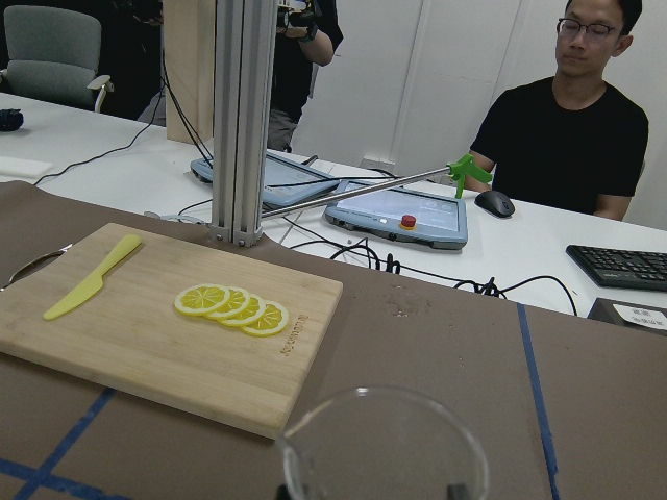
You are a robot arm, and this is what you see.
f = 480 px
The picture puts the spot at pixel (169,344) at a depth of 0.47 m.
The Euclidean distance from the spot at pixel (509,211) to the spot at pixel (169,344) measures 0.93 m.
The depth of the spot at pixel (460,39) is 2.24 m.
